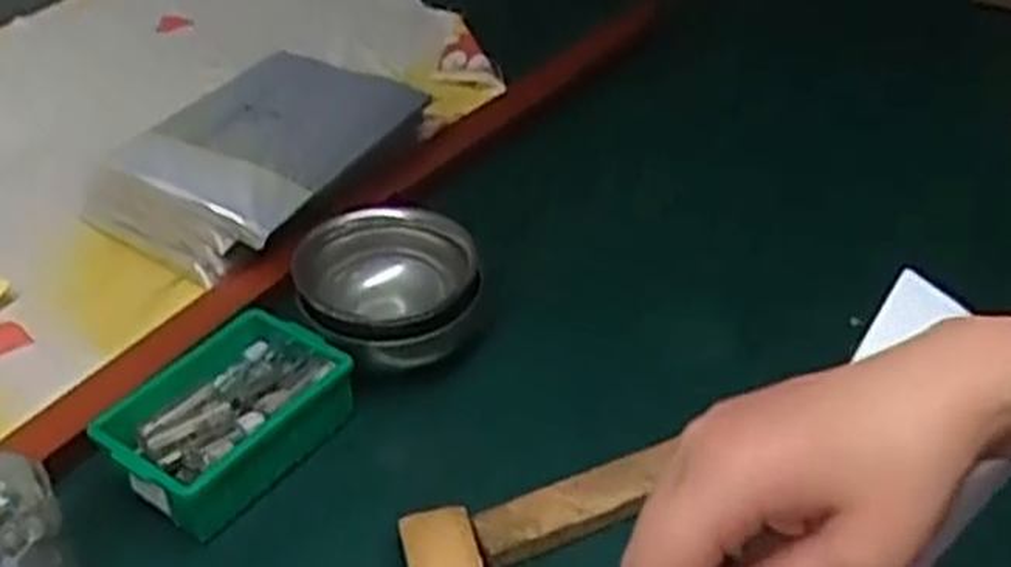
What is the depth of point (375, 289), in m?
0.725
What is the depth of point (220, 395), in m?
0.676
